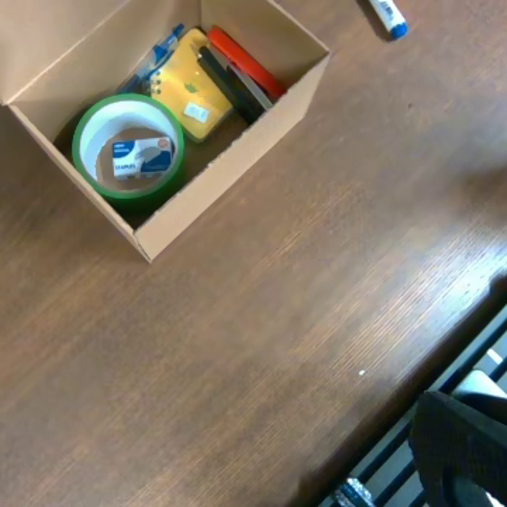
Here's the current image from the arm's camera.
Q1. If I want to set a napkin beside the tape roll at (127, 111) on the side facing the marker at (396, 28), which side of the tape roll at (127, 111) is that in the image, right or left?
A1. Right

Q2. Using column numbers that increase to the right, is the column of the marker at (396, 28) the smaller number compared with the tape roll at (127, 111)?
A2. No

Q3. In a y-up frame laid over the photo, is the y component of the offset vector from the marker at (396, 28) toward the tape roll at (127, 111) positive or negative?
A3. Negative

